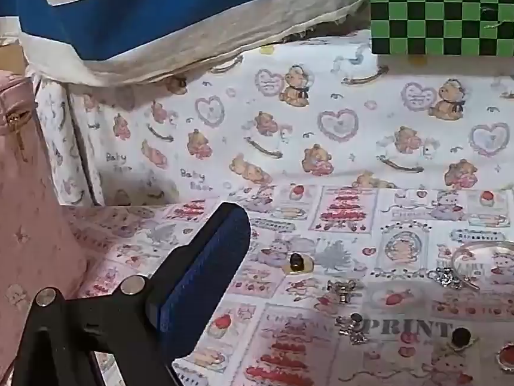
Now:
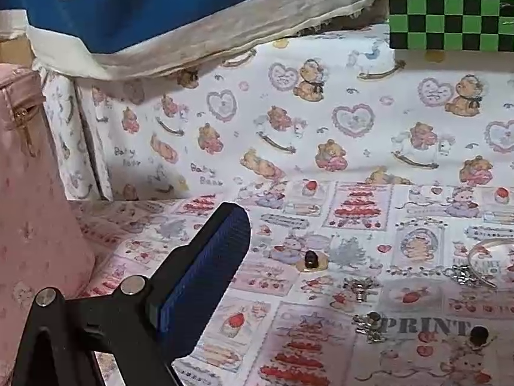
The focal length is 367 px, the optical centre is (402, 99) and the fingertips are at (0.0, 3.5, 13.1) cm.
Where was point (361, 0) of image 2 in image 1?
[346, 6]
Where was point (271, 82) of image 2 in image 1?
[257, 88]
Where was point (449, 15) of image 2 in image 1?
[430, 20]
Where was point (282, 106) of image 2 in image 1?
[268, 111]
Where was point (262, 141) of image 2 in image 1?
[249, 146]
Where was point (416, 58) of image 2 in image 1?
[399, 63]
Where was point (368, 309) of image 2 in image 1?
[351, 311]
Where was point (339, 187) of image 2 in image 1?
[325, 191]
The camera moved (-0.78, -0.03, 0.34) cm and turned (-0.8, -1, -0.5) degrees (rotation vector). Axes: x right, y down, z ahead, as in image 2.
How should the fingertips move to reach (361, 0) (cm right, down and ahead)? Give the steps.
Match in image 1: (346, 6)
Lens distortion: small
With the camera's turn undone = (346, 6) rotated by (0.8, 1, 0.5) degrees = (353, 0)
Shift in x = 353 - 361 = -8 px, too small to triangulate
Estimated depth: about 33.3 cm
Right of the camera: about -3.8 cm
Down from the camera: about -9.3 cm
Offset = (right, down, depth) - fingertips = (-3.8, -9.3, 33.3) - (0.0, 3.5, 13.1) = (-3.8, -12.8, 20.2) cm
If I closed now, would that point be between the fingertips? no
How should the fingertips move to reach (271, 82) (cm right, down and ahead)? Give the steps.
Match in image 1: (257, 88)
Lens distortion: small
With the camera's turn undone = (257, 88) rotated by (0.8, 1, 0.5) degrees = (264, 82)
Shift in x = 264 - 271 = -7 px, too small to triangulate
Estimated depth: about 31.3 cm
Right of the camera: about -11.7 cm
Down from the camera: about -1.5 cm
Offset = (right, down, depth) - fingertips = (-11.7, -1.5, 31.3) - (0.0, 3.5, 13.1) = (-11.7, -5.0, 18.2) cm
If I closed now, would that point be between the fingertips? no
